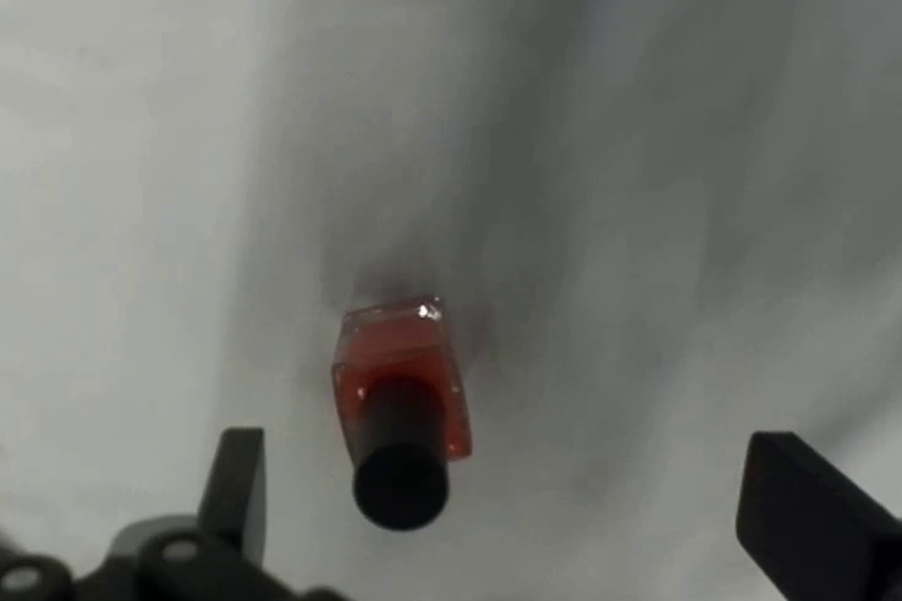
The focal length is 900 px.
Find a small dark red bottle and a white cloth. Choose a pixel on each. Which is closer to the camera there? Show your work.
Small dark red bottle: pixel (396, 365), depth ≈ 19.0 cm
White cloth: pixel (5, 149), depth ≈ 22.5 cm
Compare the depths: 19.0 < 22.5
Closer to the camera: small dark red bottle
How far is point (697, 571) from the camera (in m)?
0.25
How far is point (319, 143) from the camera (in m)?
0.22
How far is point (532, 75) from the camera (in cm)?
21.2
